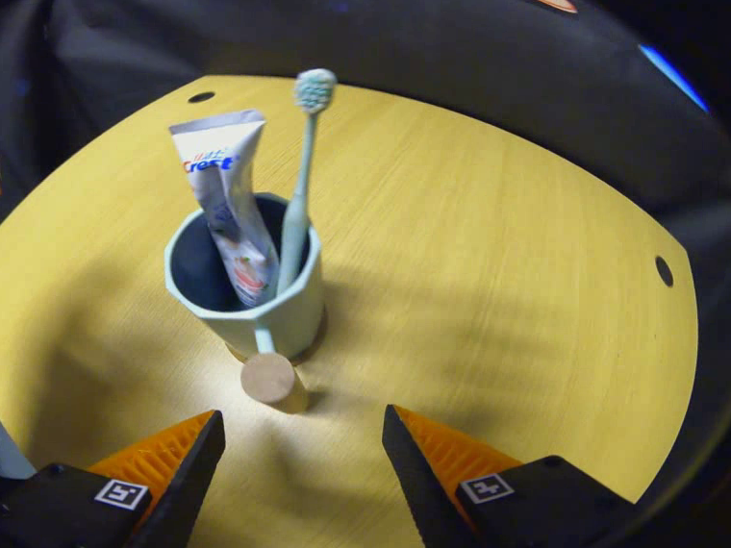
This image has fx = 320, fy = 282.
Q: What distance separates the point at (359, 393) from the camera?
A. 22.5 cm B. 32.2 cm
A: A.
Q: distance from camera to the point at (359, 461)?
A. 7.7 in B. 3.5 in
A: A.
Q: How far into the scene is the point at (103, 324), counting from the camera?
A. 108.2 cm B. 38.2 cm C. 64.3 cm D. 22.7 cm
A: D.
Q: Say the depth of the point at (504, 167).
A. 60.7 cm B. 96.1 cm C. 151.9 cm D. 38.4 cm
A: D.
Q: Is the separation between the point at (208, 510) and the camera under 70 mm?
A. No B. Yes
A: A.
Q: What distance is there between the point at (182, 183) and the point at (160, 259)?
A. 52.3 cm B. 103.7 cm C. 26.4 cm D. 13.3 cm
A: D.
